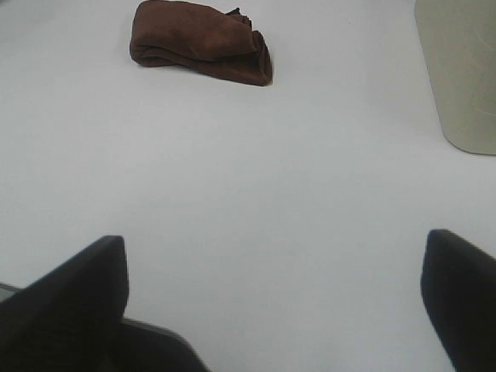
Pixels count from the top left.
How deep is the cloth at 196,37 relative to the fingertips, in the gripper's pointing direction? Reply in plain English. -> Along the tool axis, the cloth at 196,37 sits beyond the tool tip by 43.3 cm.
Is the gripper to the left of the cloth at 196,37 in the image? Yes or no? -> No
